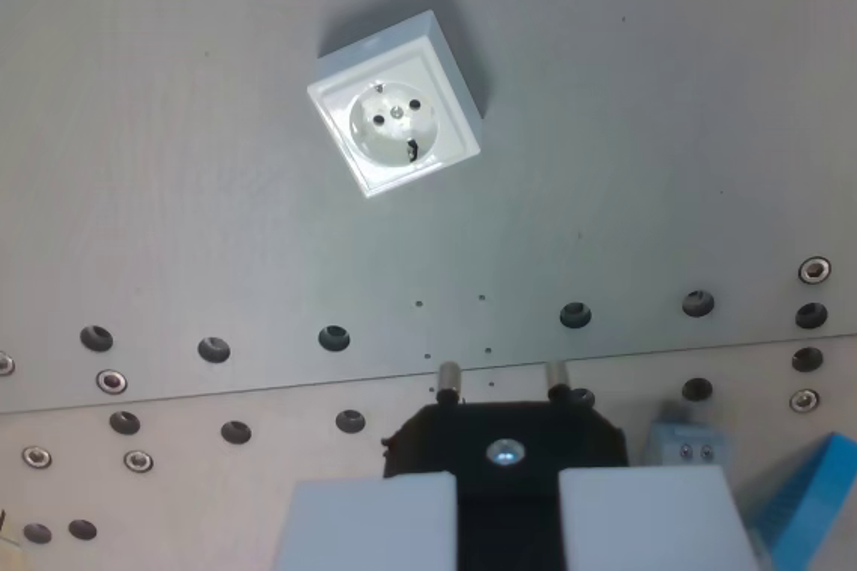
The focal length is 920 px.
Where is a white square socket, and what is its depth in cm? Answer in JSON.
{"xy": [389, 95], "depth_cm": 42.4}
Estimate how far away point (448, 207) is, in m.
0.49
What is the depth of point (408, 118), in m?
0.43
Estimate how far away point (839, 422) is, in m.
0.56
